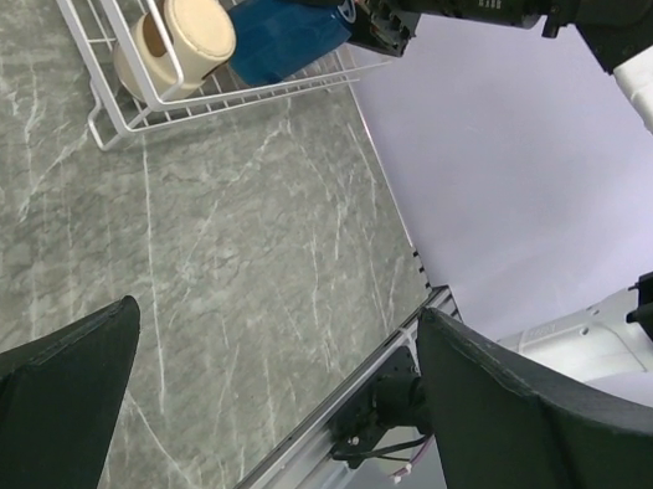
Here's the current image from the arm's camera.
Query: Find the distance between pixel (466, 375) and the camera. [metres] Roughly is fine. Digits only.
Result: 0.11
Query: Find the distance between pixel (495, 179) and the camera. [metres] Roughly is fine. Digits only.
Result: 0.76
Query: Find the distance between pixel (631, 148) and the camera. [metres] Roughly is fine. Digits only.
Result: 0.66
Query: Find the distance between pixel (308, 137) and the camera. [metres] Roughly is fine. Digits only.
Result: 0.67
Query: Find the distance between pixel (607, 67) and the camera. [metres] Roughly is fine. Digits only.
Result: 0.33
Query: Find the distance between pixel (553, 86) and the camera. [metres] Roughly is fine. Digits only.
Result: 0.68
